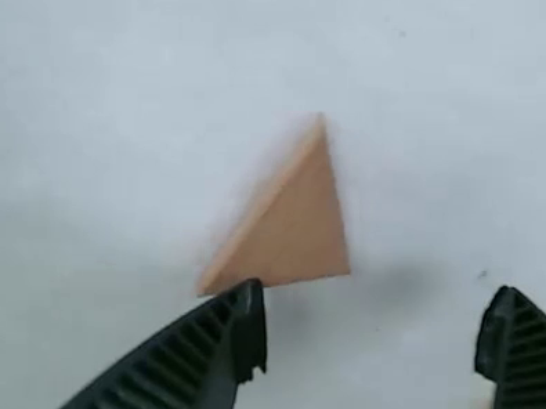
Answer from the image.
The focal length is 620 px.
Guess how far the tan triangle at (289, 221) is from the lens.
approximately 13.2 cm
please estimate depth for pixel (133, 401)
approximately 9.2 cm
Relative to the camera, is pixel (89, 107) farther off than pixel (55, 346)? Reply YES or NO.
NO
what is distance of pixel (386, 177) to the camera
approximately 12.5 cm
Is pixel (288, 292) less than 30 cm away from where the picture was taken? Reply YES or NO.
YES
